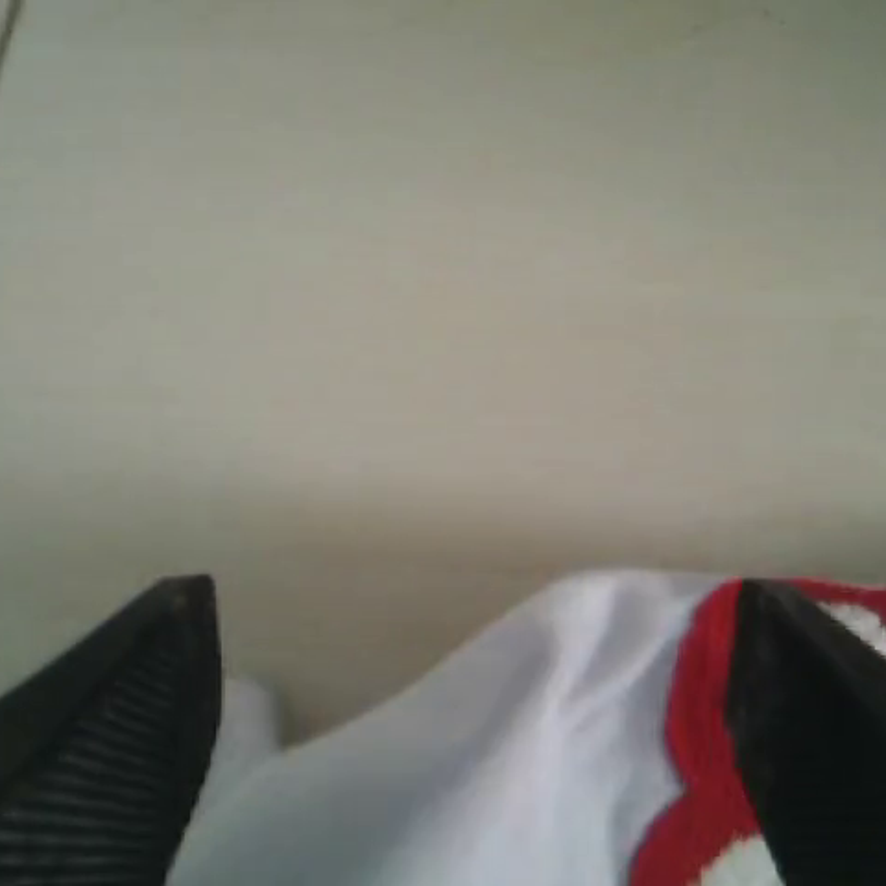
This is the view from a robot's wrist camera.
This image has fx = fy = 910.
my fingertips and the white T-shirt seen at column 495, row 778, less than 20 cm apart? Yep.
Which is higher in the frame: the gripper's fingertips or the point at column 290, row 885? The gripper's fingertips.
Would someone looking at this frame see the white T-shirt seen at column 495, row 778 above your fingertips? Nope.
